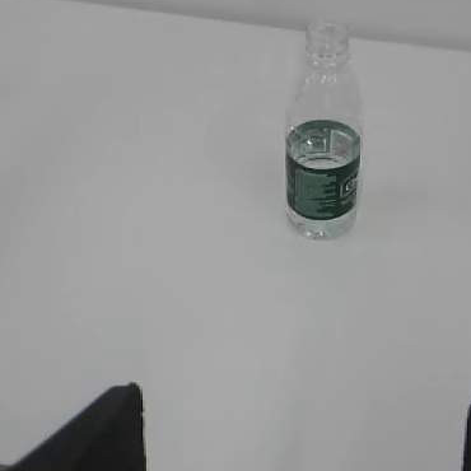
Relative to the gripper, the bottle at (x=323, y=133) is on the right.
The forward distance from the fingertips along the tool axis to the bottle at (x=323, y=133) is 347 mm.
